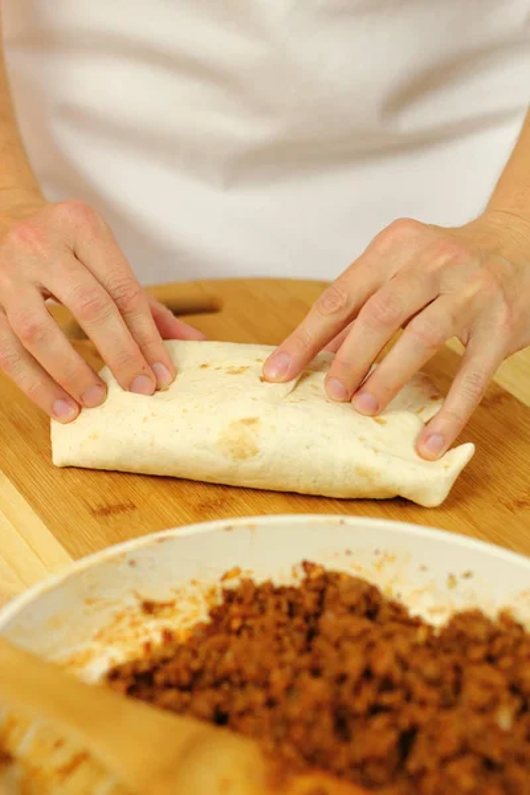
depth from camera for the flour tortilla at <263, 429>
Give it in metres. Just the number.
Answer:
0.609
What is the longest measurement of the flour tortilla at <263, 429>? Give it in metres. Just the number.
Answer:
0.190
